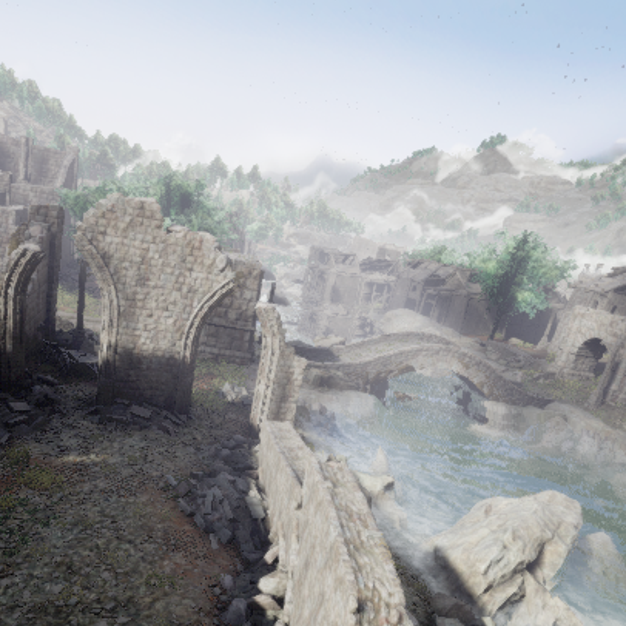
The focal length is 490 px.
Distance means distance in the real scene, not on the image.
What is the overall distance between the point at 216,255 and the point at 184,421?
633 centimetres

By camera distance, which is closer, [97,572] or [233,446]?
[97,572]

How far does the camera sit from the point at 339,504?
8.25 m

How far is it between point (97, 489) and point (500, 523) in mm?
12016

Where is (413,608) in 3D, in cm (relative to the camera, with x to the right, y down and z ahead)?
(253, 743, 1150)

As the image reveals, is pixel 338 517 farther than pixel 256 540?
No

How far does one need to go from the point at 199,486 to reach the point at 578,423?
101ft

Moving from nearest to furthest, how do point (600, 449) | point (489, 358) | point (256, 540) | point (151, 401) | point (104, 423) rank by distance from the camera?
point (256, 540) → point (104, 423) → point (151, 401) → point (600, 449) → point (489, 358)

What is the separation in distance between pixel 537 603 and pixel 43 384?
18919 mm

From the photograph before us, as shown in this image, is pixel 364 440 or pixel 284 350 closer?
pixel 284 350

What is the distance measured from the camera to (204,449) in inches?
649

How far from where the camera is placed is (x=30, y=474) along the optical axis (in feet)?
39.7

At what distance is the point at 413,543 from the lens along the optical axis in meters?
16.2

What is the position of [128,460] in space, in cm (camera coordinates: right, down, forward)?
(-553, 445, 1413)

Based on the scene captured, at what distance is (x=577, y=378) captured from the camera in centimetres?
4307

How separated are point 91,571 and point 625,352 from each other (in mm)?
40245

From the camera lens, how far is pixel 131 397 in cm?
1810

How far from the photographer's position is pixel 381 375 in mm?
34078

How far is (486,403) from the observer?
35.9 meters

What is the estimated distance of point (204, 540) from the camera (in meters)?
11.1

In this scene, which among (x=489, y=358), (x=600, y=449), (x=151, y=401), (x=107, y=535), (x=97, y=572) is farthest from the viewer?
(x=489, y=358)

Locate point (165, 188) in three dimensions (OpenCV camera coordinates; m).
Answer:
(-15.58, -12.58, 53.88)

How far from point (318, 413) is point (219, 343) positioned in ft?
24.3
